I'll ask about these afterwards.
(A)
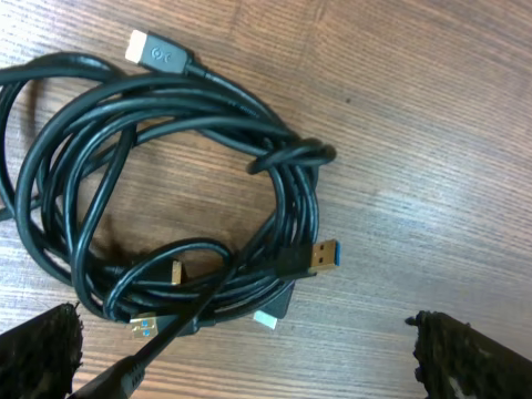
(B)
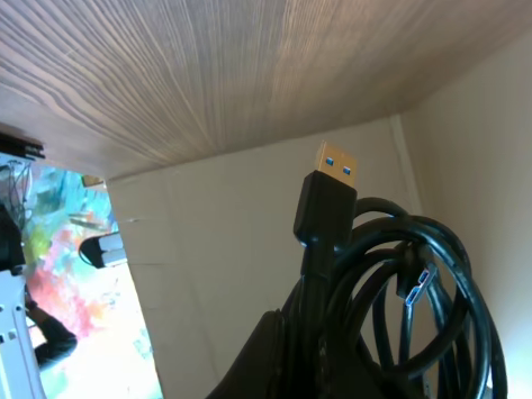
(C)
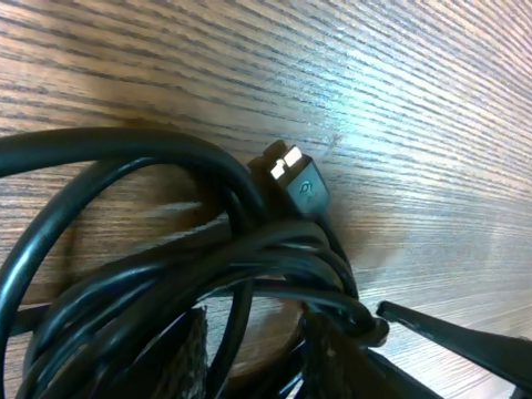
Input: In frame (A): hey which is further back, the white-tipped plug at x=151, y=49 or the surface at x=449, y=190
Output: surface at x=449, y=190
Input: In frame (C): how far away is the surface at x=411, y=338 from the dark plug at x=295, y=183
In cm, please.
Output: 19.9
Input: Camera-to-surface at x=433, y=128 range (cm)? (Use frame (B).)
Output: 82.5
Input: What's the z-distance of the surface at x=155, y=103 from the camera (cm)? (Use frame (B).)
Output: 48.6
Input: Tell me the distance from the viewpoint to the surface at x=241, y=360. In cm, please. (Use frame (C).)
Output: 15.4
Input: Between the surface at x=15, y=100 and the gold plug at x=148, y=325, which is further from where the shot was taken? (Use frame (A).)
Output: gold plug at x=148, y=325
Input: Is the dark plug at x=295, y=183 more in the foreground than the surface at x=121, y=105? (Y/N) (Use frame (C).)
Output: N
